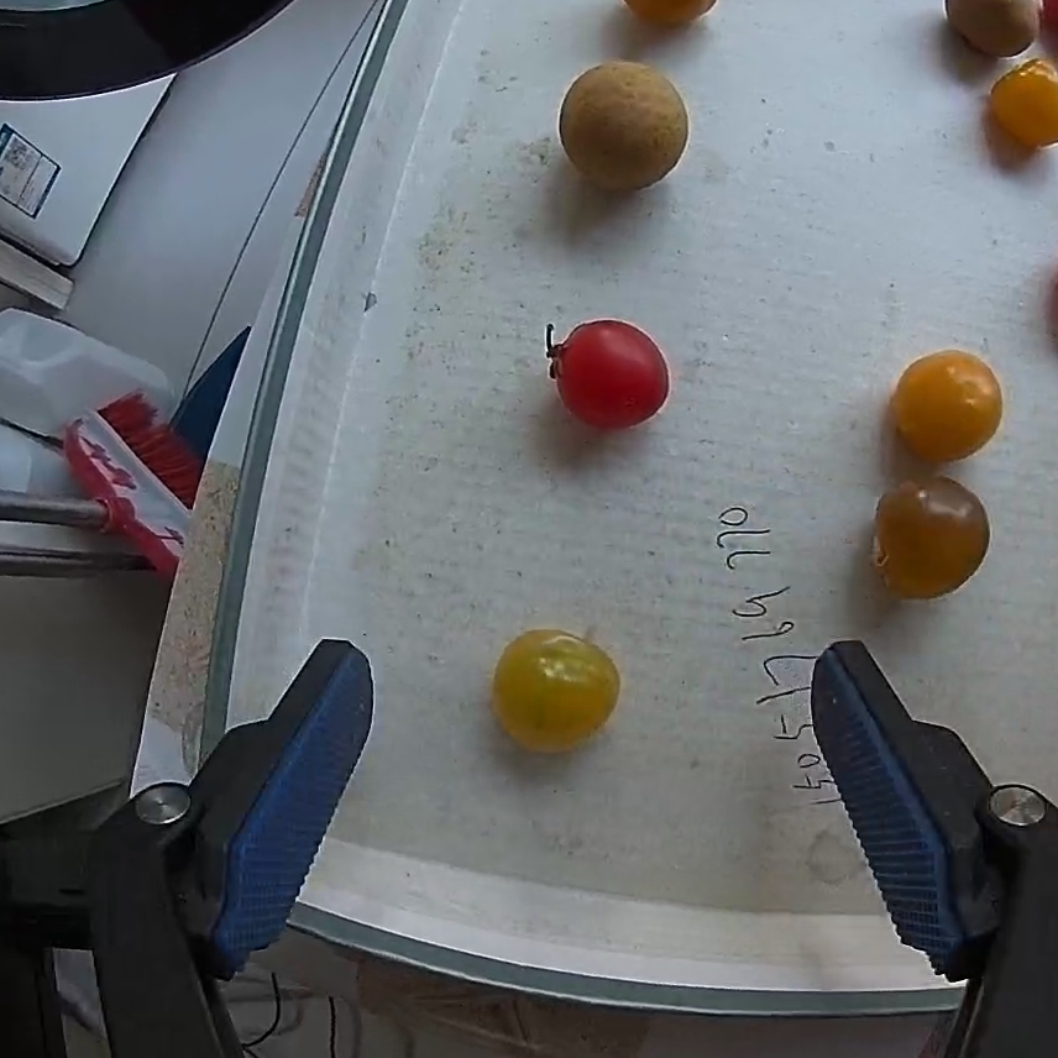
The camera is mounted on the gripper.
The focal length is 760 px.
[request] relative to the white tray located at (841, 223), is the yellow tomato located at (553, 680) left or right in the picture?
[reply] left
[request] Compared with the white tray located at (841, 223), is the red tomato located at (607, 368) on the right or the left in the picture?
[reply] left
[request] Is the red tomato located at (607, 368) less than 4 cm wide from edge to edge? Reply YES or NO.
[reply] YES
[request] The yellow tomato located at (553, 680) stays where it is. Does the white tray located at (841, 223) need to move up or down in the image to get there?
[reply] down
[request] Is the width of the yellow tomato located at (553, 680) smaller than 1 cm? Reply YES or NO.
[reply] NO
